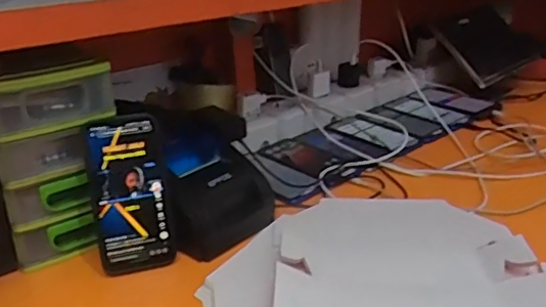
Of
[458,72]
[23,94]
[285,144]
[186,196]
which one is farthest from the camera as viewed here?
[458,72]

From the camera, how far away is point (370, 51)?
45.66 inches

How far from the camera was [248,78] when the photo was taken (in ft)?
3.27

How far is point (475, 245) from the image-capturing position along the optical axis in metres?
0.65

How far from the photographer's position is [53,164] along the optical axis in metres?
0.63

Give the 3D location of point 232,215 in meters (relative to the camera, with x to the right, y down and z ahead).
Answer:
(-0.048, 0.074, 0.681)

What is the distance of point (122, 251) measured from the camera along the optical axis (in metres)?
0.64

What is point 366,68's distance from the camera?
1.16m

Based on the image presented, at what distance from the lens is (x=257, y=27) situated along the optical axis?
0.98 meters

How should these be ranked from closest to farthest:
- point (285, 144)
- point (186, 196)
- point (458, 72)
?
point (186, 196) < point (285, 144) < point (458, 72)

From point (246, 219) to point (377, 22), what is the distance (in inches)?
26.36

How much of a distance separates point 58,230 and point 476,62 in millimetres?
1135

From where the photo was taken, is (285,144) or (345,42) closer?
(285,144)

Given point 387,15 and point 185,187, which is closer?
point 185,187

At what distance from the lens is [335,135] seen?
960mm

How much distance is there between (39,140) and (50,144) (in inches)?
0.54

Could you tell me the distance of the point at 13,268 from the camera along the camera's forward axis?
2.100ft

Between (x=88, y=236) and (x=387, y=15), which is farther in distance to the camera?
(x=387, y=15)

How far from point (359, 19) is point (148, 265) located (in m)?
0.72

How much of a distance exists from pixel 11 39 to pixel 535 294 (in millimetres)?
576

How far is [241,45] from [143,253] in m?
0.46

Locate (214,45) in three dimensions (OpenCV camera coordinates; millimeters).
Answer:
(-99, -181, 957)

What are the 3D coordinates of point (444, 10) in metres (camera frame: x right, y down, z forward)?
(0.347, -0.289, 1.157)
